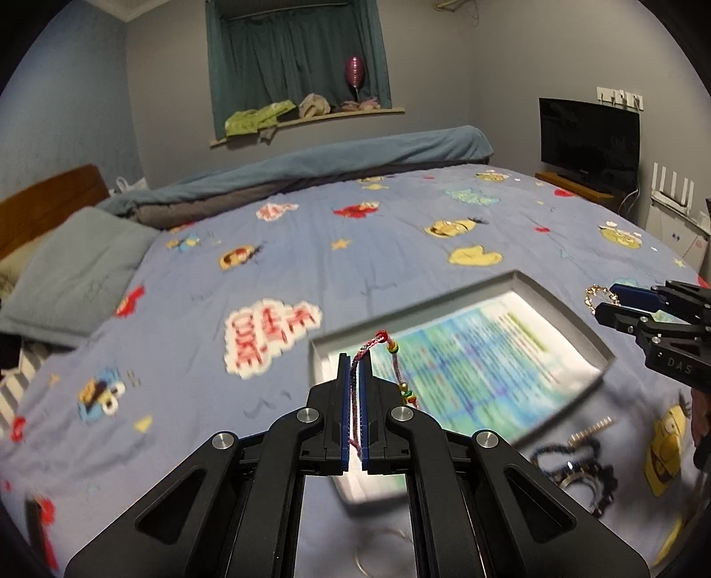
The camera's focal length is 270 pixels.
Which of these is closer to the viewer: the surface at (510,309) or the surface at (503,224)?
The surface at (510,309)

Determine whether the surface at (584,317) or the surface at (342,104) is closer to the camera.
The surface at (584,317)

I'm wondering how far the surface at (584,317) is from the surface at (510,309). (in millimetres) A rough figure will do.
Roughly 117mm

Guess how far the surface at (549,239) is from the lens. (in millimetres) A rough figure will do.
Roughly 457mm

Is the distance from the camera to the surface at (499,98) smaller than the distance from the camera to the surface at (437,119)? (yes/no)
Yes

